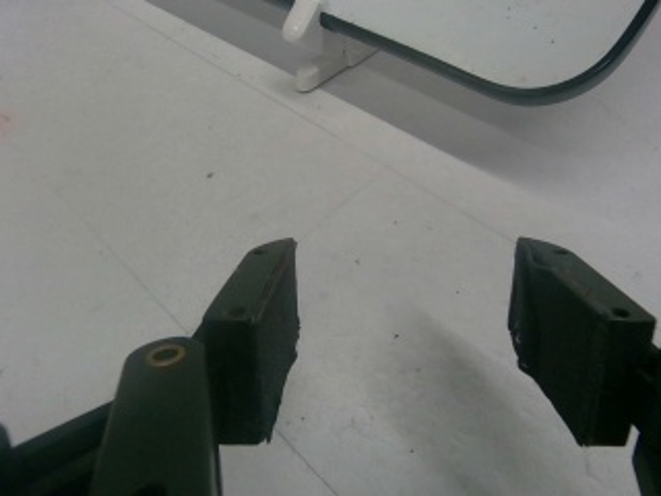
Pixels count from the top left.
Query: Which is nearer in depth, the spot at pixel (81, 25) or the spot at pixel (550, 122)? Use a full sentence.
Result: Of the spot at pixel (81, 25) and the spot at pixel (550, 122), the one in front from the camera's view is the spot at pixel (550, 122).
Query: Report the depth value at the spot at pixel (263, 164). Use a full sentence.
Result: Seen from the camera, the spot at pixel (263, 164) lies at a depth of 18.1cm.
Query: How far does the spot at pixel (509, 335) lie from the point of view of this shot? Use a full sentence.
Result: The spot at pixel (509, 335) has a depth from the camera of 12.7cm.
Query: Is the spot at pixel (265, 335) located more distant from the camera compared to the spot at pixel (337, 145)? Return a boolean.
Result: false
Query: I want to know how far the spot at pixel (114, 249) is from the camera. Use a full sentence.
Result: The camera is separated from the spot at pixel (114, 249) by 16.4cm.
